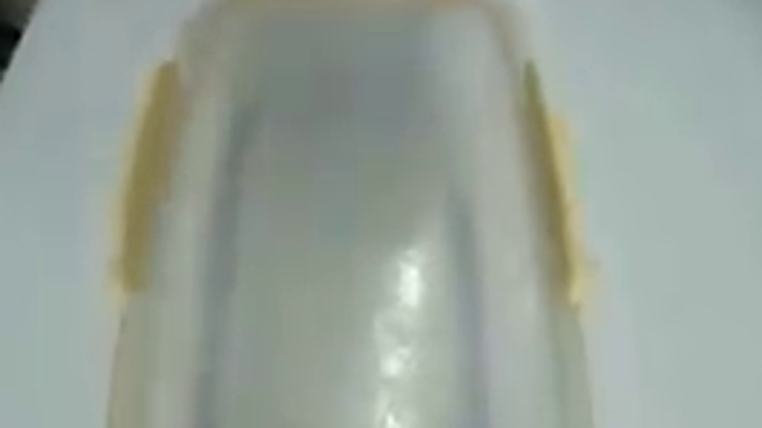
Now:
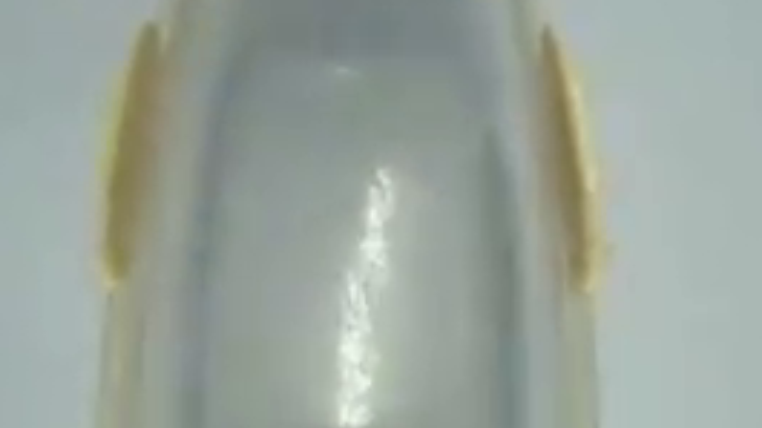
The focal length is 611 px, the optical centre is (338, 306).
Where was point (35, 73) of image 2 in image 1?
out of view
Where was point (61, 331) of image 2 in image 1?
out of view
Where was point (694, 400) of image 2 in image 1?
out of view
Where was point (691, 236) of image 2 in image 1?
out of view
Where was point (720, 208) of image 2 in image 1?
out of view
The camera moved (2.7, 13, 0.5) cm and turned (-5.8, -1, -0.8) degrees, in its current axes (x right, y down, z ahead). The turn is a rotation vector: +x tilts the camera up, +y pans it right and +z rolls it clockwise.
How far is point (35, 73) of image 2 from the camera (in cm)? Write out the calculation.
Same point in image 1: out of view, so can't triangulate
Depth by eye ~ 22.8 cm
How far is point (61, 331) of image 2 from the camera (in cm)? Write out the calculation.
Same point in image 1: out of view, so can't triangulate
Depth by eye ~ 19.7 cm
